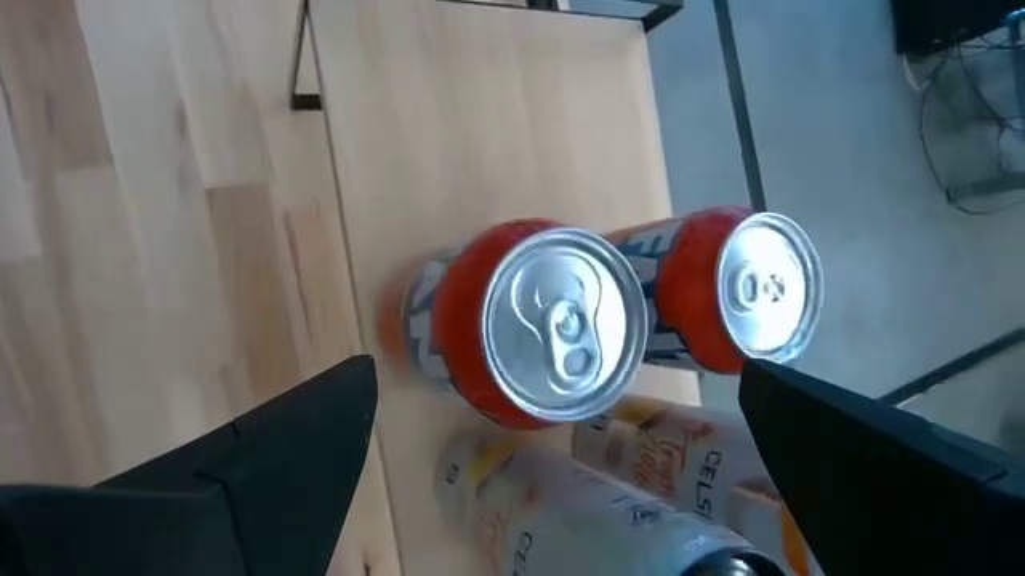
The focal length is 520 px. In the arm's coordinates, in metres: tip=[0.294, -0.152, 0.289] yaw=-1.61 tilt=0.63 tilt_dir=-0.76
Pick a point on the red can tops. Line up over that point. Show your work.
Red can tops: at (551, 327)
Where the gripper would land: (511, 369)
Offset right in the image ≈ 0.012 m
Offset up in the image ≈ 0.011 m
Image right, in the arm's axes = (cos(yaw), sin(yaw)) = (cos(-1.61), sin(-1.61)) = (-0.039, -0.999)
Image up, in the arm's axes = (-sin(yaw), cos(yaw)) = (0.999, -0.039)
Move = offset right · image right + offset up · image up = 0.012 · (-0.039, -0.999) + 0.011 · (0.999, -0.039) = (0.011, -0.012) m
Goal = tip + move = (0.294, -0.152) + (0.011, -0.012) = (0.305, -0.164) m
Length of the move = √(0.011² + (-0.012)²) = 0.016 m
Lined up to begin with (within 0.02 m)? 0.016 < 0.02, so yes
